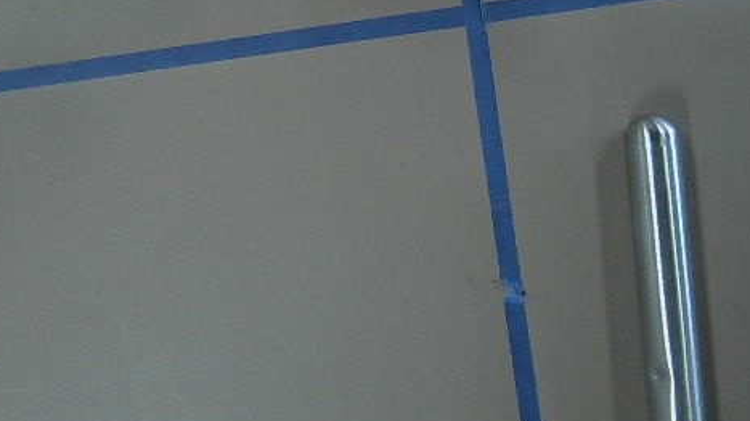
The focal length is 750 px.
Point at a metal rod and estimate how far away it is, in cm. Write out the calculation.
Pixel: (664, 270)
Endpoints: (641, 303), (694, 298)
Size in pixels = sqrt((694 - 641)^2 + (303 - 298)^2) = 53 px
True size: about 2.4 cm
Depth = focal length * true size / size in pixels = 750 * 2.4 / 53 = 34.0 cm
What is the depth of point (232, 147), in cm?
36.2
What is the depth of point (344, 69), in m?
0.360
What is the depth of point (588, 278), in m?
0.360
